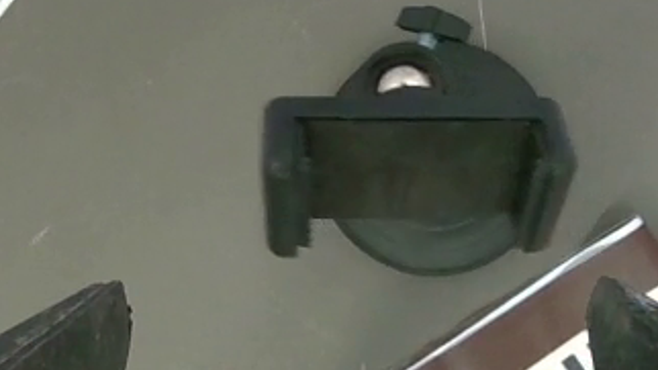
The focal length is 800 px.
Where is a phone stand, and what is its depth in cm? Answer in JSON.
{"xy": [417, 162], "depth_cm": 19.4}
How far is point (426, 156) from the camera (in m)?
0.193
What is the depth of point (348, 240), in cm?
39.1
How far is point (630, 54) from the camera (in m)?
0.384
